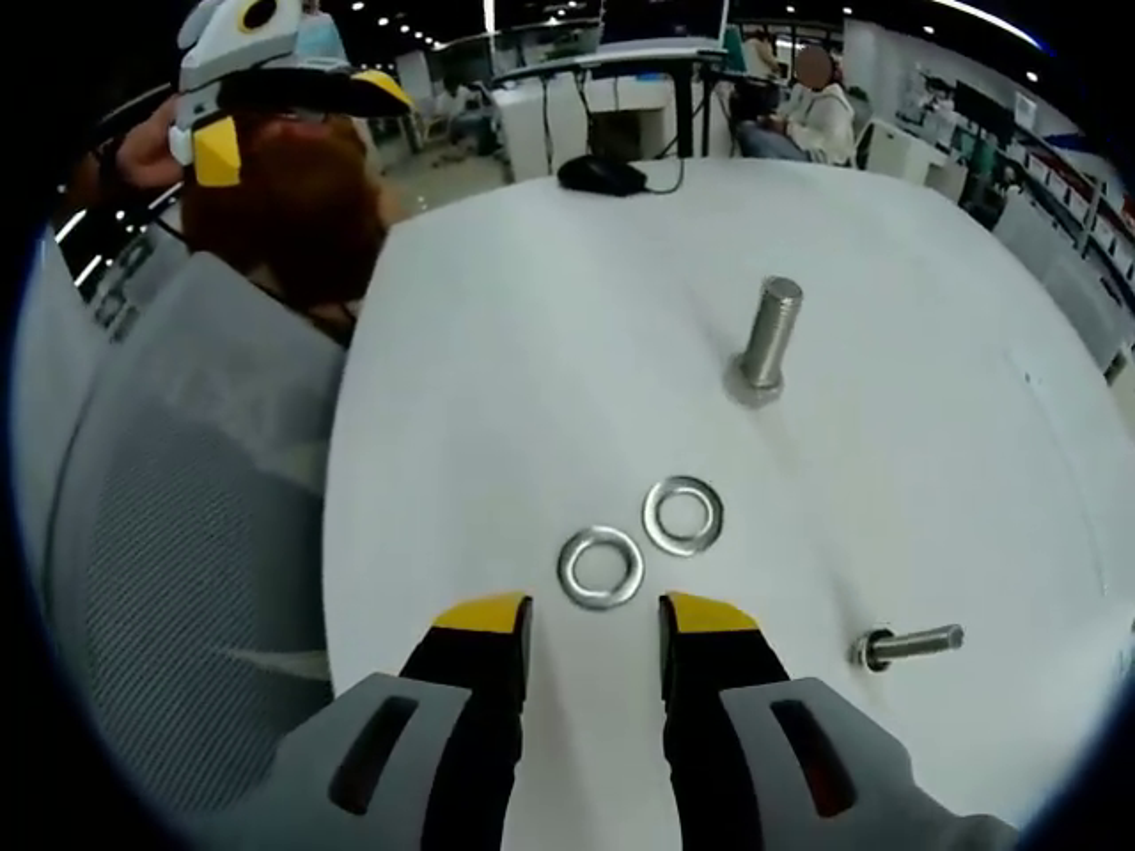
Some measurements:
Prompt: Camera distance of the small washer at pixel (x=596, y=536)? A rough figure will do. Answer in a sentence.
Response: From the viewpoint of this photo, the small washer at pixel (x=596, y=536) is 0.16 m away.

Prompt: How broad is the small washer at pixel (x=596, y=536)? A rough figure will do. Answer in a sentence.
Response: For the small washer at pixel (x=596, y=536), the width is 0.04 m.

